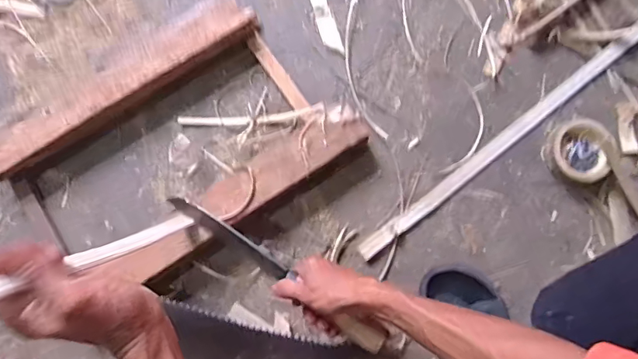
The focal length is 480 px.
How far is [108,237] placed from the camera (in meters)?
0.663

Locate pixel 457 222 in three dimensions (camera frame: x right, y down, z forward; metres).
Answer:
(0.187, 0.058, 0.640)

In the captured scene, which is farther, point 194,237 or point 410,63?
point 410,63

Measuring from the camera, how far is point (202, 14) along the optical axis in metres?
0.654

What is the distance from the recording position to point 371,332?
497 mm

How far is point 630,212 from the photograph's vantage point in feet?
2.046

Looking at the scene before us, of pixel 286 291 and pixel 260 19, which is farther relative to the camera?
pixel 260 19

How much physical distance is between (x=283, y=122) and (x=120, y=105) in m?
0.210

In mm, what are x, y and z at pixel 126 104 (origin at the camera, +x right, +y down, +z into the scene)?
(-249, -98, 651)

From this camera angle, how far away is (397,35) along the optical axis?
68.7 cm

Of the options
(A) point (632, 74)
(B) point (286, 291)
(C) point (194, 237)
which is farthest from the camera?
(A) point (632, 74)

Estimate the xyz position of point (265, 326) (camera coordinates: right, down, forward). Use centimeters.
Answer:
(-6.6, 18.5, 61.7)

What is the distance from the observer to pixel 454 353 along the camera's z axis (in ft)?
1.312

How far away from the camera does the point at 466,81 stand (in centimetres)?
66.7

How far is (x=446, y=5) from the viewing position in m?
0.696

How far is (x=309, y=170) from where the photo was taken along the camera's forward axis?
61.8cm

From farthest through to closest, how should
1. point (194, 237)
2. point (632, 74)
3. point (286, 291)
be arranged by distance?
point (632, 74) → point (194, 237) → point (286, 291)

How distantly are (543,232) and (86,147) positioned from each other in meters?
0.630

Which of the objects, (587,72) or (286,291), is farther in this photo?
(587,72)

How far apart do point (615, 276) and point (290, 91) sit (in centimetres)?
44.6

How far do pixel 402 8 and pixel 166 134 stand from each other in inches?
14.88

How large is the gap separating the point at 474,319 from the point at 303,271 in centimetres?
19.4

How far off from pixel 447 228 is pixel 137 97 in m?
0.443
